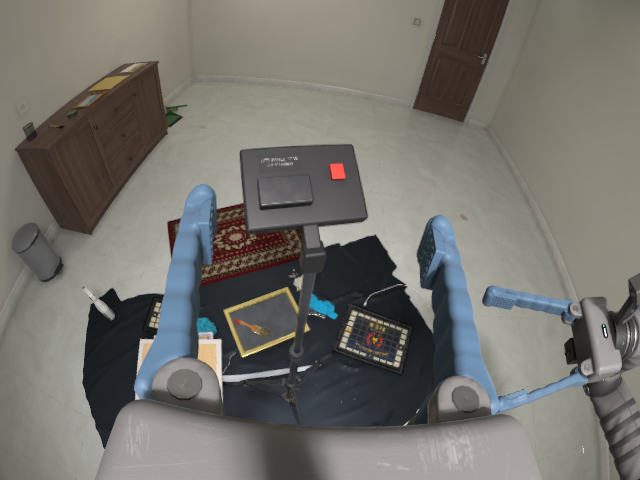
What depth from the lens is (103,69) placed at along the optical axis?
1.810m

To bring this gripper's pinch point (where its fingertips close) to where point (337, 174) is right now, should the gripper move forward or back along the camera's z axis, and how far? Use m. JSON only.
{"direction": "forward", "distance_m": 0.230}

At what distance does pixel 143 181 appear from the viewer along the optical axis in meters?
2.173

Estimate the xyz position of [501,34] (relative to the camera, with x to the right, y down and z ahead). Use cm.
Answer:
(224.0, -253.6, 257.6)

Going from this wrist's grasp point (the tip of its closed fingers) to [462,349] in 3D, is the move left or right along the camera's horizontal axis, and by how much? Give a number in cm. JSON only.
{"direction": "right", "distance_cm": 4.8}

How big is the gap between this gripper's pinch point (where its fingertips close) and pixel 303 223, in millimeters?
216

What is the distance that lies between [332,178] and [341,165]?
2.5 cm

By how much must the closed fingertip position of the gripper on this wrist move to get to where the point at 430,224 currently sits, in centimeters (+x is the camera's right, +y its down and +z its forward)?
(6.4, 0.2, -1.0)

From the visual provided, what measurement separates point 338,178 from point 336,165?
20 millimetres

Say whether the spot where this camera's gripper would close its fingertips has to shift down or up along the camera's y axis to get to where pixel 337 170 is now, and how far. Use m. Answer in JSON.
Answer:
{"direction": "up", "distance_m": 0.086}

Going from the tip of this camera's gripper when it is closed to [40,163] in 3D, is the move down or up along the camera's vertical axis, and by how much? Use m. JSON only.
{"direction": "up", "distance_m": 0.471}

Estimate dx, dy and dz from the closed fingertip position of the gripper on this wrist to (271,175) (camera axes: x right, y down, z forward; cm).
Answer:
(-6.7, -7.6, 21.8)

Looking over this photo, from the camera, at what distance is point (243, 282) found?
1719mm

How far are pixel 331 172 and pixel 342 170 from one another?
0.017 metres

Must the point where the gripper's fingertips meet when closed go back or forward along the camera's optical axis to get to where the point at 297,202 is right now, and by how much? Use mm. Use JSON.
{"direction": "forward", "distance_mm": 198}

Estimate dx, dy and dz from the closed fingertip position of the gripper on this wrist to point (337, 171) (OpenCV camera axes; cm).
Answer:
(2.3, -8.4, 23.1)

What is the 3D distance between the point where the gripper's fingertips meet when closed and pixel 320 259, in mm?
220

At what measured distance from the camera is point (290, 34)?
303.8cm

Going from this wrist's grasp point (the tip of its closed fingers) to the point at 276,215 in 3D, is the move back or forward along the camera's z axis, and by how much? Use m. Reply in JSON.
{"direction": "forward", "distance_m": 0.208}

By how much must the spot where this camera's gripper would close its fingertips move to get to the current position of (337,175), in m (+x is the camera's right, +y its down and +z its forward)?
(0.023, -0.078, 0.230)
